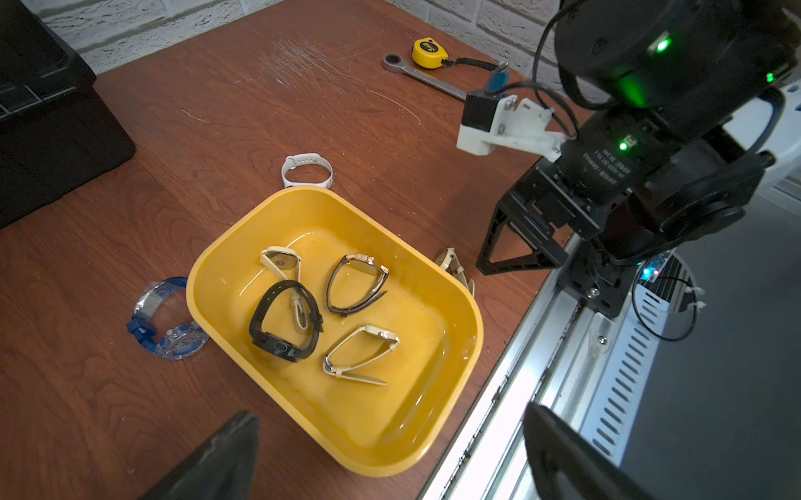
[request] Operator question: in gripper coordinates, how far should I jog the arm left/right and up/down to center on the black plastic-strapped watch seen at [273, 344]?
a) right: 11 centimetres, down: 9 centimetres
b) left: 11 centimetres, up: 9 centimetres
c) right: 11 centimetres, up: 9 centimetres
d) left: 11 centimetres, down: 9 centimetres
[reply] d
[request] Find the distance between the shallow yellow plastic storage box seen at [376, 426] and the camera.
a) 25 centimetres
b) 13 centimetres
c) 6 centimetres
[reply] a
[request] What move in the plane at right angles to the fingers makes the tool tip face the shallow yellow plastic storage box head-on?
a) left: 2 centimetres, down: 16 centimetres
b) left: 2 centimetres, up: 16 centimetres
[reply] a
